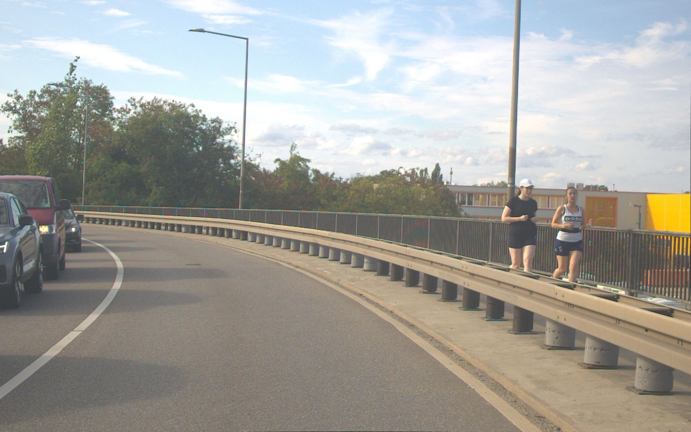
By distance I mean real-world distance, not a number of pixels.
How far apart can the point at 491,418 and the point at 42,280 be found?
39.6ft

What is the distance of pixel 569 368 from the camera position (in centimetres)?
1038

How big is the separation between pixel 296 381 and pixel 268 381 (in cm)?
25

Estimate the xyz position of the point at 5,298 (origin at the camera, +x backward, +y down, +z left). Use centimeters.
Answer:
(-1648, 115, 451)

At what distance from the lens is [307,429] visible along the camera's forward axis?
26.6 ft

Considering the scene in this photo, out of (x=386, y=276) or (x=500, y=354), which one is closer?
(x=500, y=354)

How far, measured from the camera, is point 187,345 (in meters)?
12.6

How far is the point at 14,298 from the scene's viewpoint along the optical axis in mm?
16523

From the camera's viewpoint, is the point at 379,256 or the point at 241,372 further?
the point at 379,256

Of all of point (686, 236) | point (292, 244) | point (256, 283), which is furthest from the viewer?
point (292, 244)

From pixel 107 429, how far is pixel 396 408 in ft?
6.91

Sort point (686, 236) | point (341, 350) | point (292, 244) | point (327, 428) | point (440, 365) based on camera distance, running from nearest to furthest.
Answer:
point (327, 428)
point (440, 365)
point (341, 350)
point (686, 236)
point (292, 244)

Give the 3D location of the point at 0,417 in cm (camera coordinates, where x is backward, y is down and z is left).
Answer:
(-864, 143, 240)

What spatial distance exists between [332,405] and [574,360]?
285 centimetres

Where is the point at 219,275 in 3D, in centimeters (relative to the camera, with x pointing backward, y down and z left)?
(-2369, 122, 237)

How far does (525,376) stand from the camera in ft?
33.4

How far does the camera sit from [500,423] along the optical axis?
842cm

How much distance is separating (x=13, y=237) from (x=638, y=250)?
28.6 feet

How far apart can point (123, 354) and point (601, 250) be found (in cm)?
958

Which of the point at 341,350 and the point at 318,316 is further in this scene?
the point at 318,316

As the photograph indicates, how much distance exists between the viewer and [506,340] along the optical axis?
41.1 ft

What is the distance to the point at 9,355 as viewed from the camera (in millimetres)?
11919

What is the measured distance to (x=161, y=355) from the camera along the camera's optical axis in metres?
12.0
